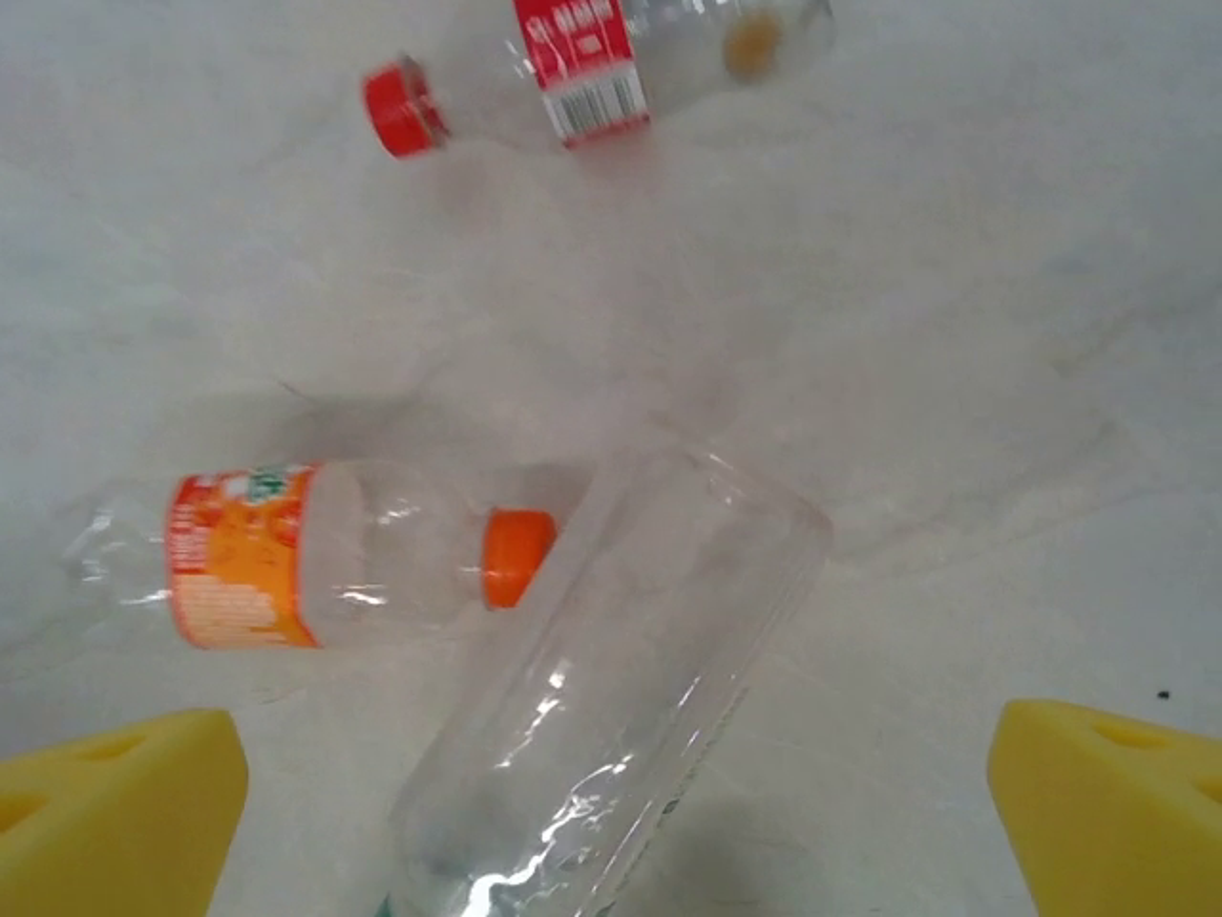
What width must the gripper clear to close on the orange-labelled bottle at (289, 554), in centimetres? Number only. 5.4
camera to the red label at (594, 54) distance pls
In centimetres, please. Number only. 23.1
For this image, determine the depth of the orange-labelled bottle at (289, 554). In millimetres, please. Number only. 217
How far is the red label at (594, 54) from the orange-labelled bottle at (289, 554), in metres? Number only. 0.177
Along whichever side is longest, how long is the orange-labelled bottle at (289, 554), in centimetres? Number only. 14.9
